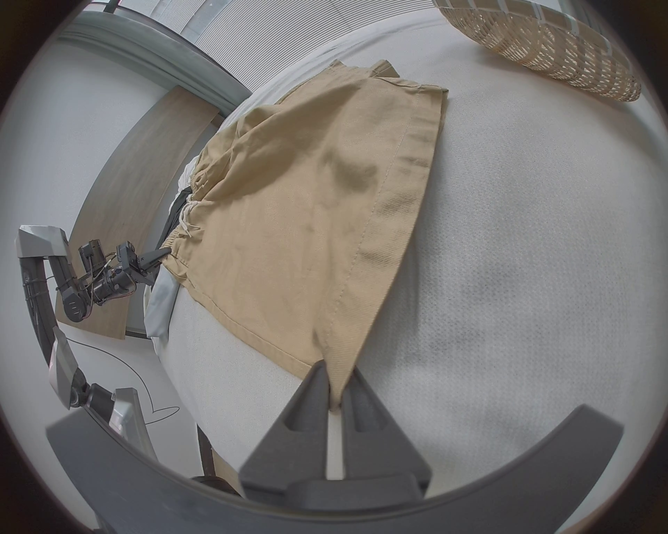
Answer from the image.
Q: If you measured from the camera, would pixel x=309, y=349 or pixel x=224, y=200 be closer? Answer in a sentence.
A: That's pixel x=309, y=349.
Q: What's nearer the camera in this picture, pixel x=408, y=369 or pixel x=243, y=157? Tell me briefly.
A: Closer: pixel x=408, y=369
Q: which is nearer, pixel x=484, y=289 or pixel x=368, y=345
Tell me briefly.
A: pixel x=484, y=289
Q: Under 5 centimetres from the camera, pixel x=290, y=316?
A: nope
Q: What's the length of the vector from pixel x=290, y=316 to pixel x=309, y=349? Tell me briefly.
A: ~2.8 centimetres
Q: distance between pixel x=224, y=200 and pixel x=243, y=157? Tell me briefly.
A: Looks like 8.8 centimetres.
